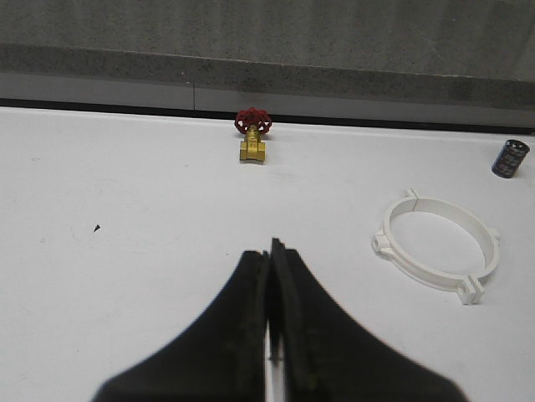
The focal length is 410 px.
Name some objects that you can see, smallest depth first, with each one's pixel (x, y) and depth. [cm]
- white plastic ring: [469, 289], 40.0 cm
- black cylinder: [506, 165], 55.8 cm
- brass valve: [252, 122], 57.3 cm

